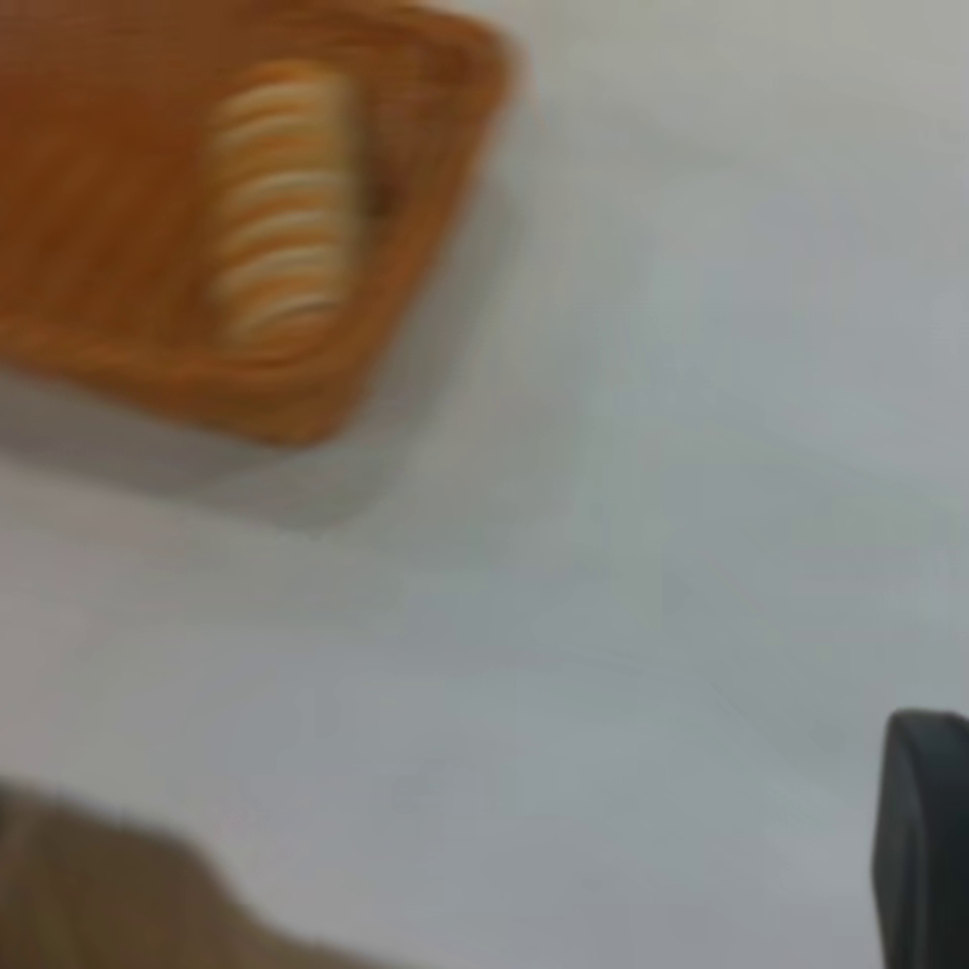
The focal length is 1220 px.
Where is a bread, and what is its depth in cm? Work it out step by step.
Position in the image: (289, 200)
Opposite edges: (206, 207), (366, 207)
Apparent span = 366 - 206 = 160 px
Real span ≈ 6.4 cm
Distance = focal length × real span / apparent span = 1220 × 6.4 / 160 = 48.8 cm
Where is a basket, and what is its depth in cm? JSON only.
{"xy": [69, 235], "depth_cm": 54.4}
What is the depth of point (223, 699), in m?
0.442
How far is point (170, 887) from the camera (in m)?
0.408
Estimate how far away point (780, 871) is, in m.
0.419
